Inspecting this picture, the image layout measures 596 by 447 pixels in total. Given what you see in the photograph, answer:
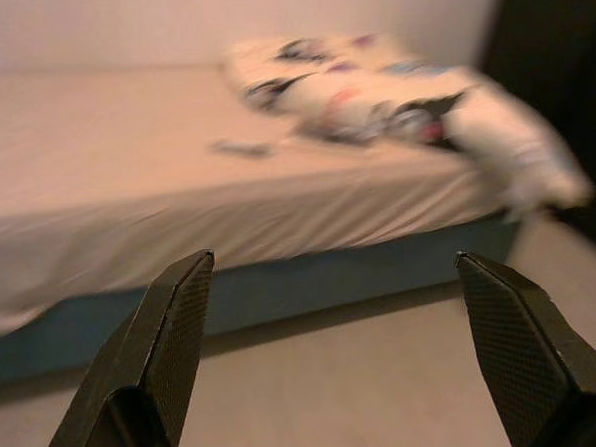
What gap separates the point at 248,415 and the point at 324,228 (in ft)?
1.497

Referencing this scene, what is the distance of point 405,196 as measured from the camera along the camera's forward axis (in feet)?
2.850

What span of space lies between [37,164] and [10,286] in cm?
25.7

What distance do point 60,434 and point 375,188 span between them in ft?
2.642

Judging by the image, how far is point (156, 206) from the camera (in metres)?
0.711

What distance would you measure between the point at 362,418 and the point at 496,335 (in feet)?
3.035

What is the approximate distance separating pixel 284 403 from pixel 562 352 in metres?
0.954

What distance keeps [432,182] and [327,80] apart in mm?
359

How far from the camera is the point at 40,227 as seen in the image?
0.690 meters

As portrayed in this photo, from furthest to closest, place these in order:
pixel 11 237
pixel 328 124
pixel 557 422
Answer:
pixel 328 124 → pixel 11 237 → pixel 557 422

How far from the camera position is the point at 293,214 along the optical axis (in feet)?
2.616

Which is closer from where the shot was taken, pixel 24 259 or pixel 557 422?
pixel 557 422

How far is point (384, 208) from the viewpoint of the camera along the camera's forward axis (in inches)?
34.12

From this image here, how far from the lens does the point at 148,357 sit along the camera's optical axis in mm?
71

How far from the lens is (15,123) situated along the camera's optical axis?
970mm

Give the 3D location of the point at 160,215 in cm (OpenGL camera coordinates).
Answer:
(-24.2, 1.4, -71.4)

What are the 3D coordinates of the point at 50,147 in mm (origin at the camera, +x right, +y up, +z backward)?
(-539, 166, -880)

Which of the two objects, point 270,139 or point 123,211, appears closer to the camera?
point 123,211

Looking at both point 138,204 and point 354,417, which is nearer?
point 138,204

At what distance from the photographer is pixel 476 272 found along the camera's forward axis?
3.92 inches

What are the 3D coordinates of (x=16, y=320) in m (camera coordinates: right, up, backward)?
(-0.504, -0.174, -0.731)

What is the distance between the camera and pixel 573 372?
0.224 feet

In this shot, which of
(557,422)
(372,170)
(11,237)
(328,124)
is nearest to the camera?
(557,422)
